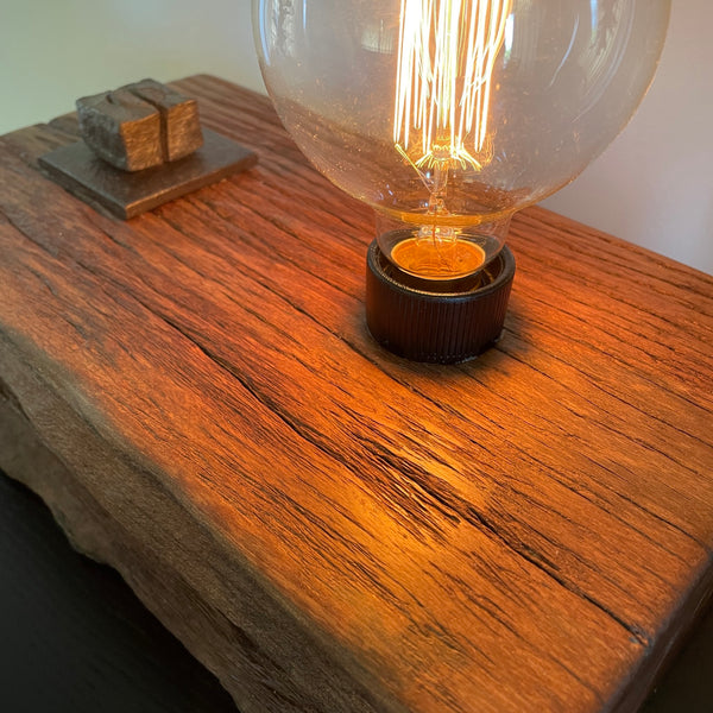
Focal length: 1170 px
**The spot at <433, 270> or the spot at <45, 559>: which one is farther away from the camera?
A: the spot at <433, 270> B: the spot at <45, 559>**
B: the spot at <45, 559>

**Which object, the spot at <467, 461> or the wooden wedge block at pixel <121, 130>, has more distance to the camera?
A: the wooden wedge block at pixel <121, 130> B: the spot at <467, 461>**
A: the wooden wedge block at pixel <121, 130>

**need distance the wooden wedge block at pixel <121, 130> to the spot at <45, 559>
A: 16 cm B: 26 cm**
A: 16 cm

